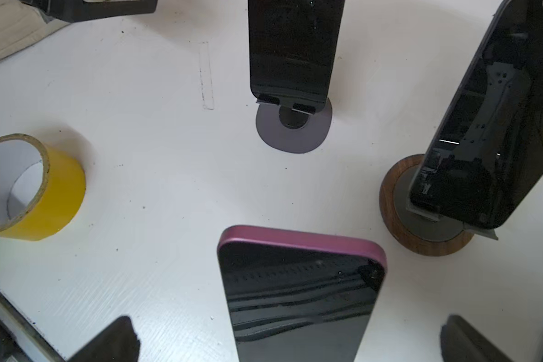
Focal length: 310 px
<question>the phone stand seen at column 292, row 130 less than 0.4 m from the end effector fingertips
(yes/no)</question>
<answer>yes</answer>
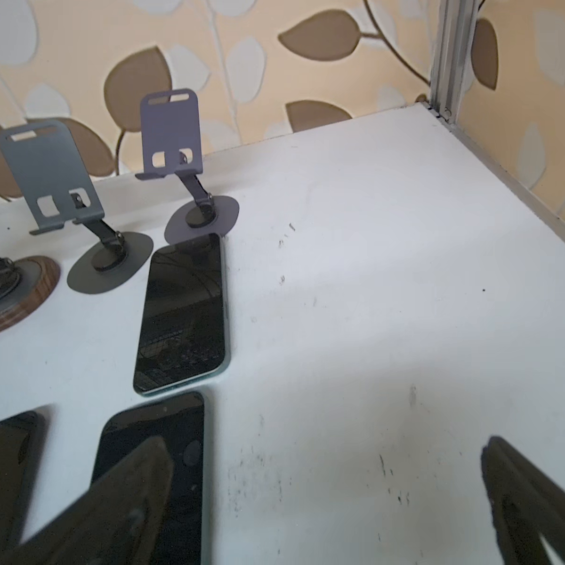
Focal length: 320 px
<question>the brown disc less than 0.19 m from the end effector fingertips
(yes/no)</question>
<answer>no</answer>
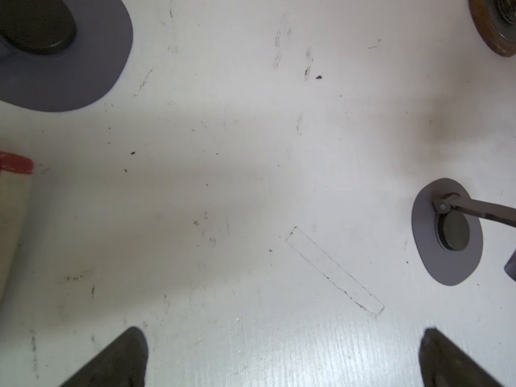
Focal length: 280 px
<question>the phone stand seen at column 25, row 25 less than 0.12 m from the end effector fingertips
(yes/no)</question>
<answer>no</answer>
